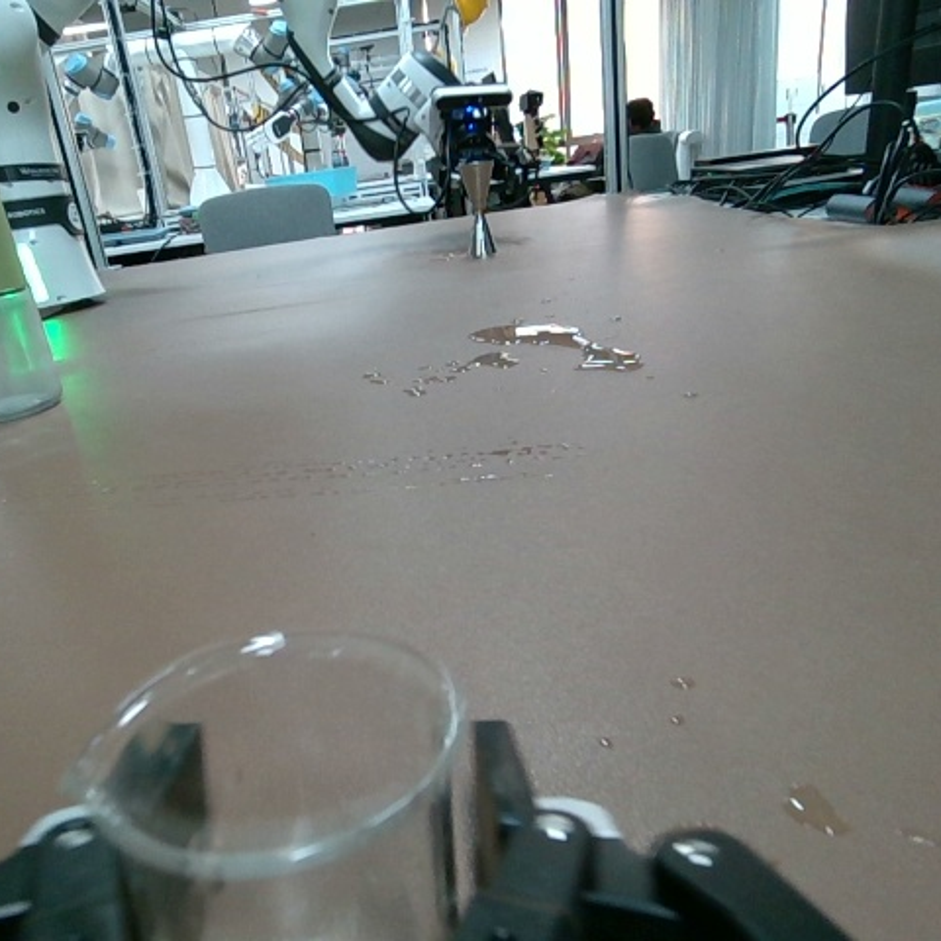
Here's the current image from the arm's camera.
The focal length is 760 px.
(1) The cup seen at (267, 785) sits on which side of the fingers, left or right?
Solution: The cup seen at (267, 785)? left.
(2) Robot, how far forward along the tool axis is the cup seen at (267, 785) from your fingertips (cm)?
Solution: 1.1 centimetres more.
